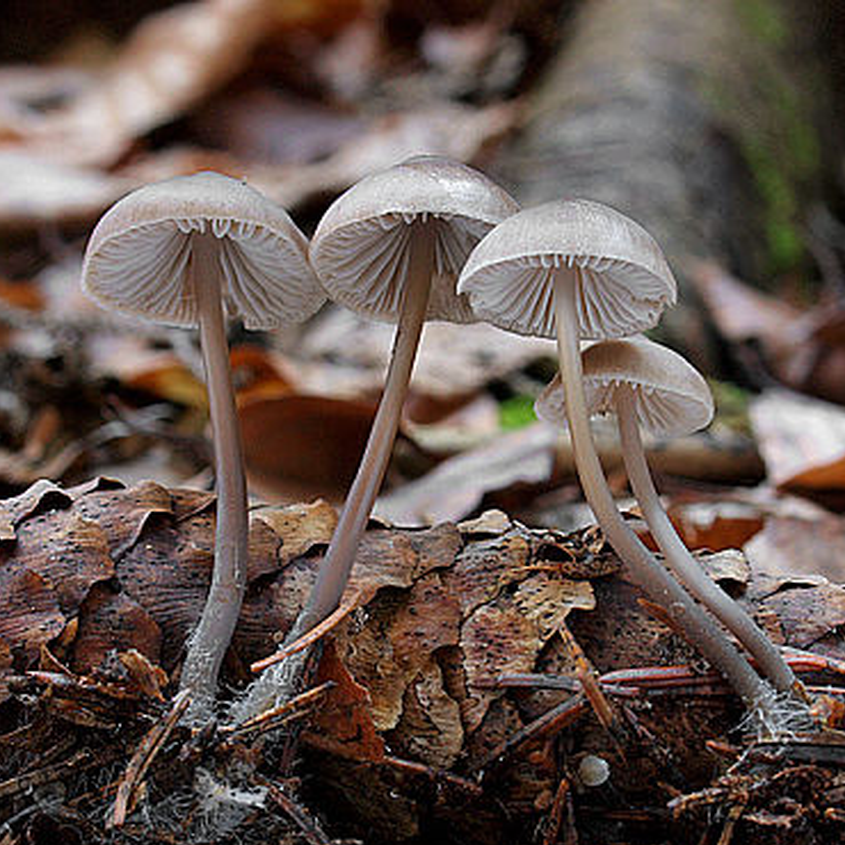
- the mushroom stem @ x=364, y=480 distance from lens: 11.9 cm
- the cluster of mushrooms camera distance: 12.7 cm
- depth at the mushroom cap @ x=165, y=254: 14.0 cm
- camera range to pixel x=380, y=652: 11.4 cm
- pixel x=272, y=681 camera distance: 11.3 cm
- 3D distance between the mushroom cap @ x=165, y=254 and the mushroom stem @ x=364, y=480: 3.4 cm
- pixel x=476, y=610 depth from viewpoint: 11.4 cm
